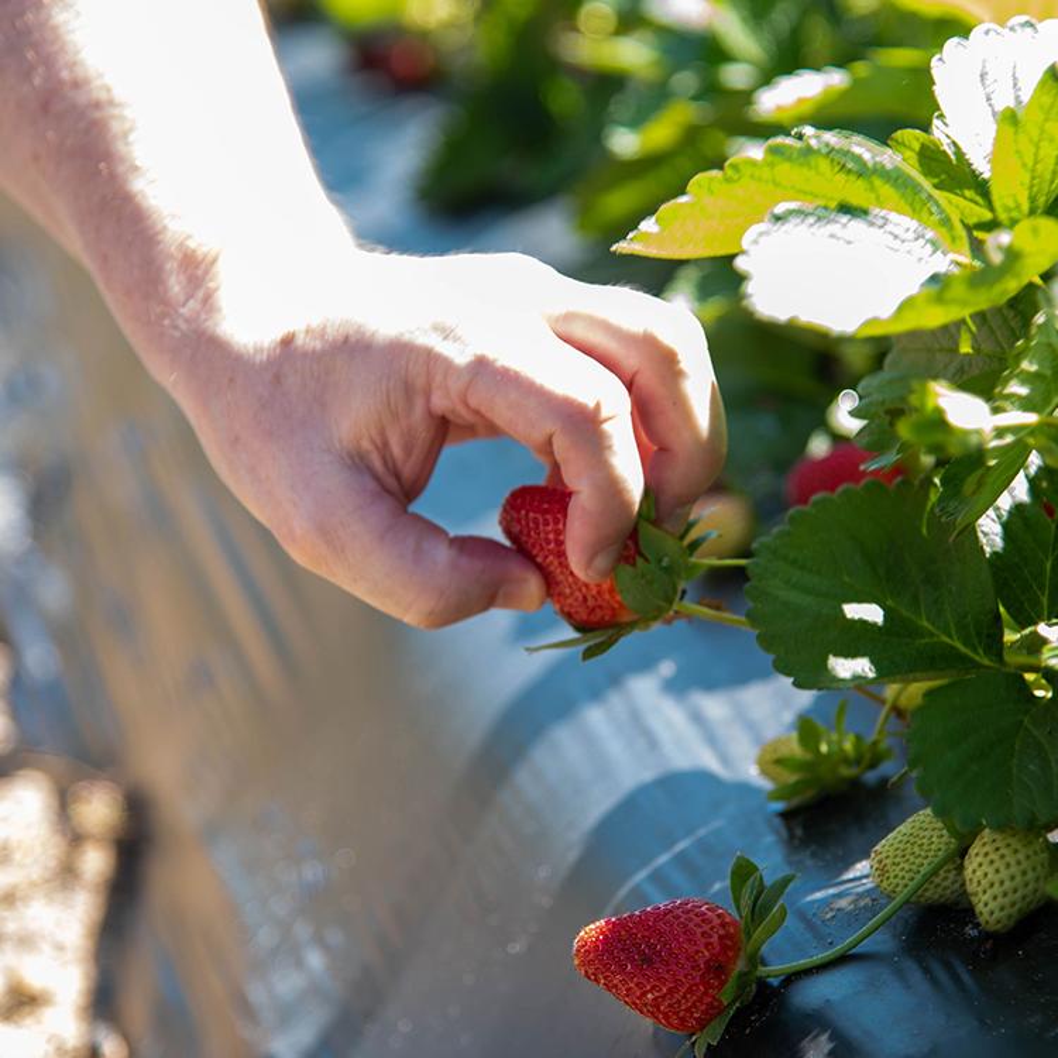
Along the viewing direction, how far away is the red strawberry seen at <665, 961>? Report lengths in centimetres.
Approximately 61.0 cm

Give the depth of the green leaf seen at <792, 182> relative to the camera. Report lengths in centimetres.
Approximately 57.3 cm

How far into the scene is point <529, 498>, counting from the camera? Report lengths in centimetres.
Approximately 67.2 cm

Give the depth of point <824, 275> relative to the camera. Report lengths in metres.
Approximately 0.551 m

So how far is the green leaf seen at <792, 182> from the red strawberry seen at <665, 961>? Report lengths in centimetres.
Approximately 19.0 cm

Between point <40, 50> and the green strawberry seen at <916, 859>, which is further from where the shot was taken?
Point <40, 50>

